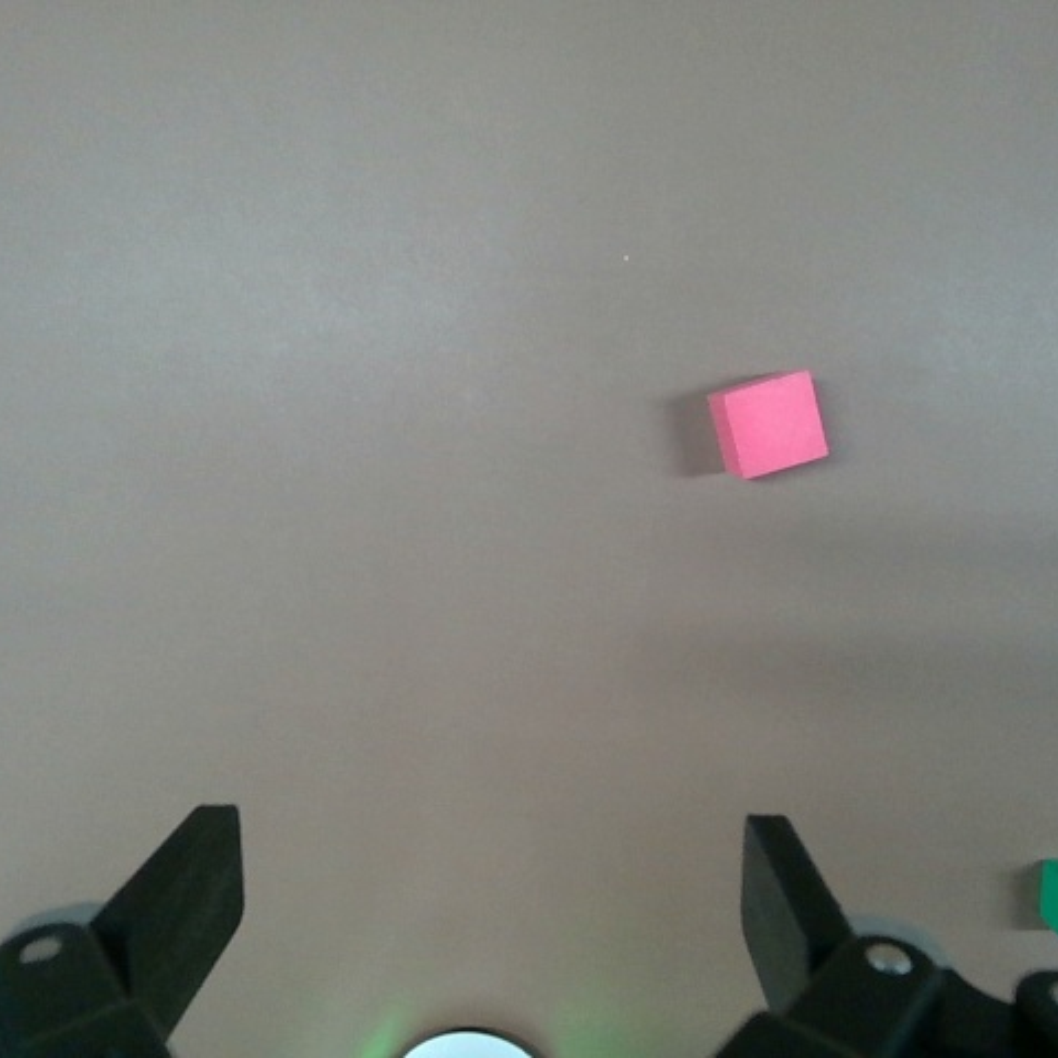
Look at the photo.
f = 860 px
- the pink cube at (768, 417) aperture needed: 3 inches
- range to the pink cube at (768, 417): 23 inches
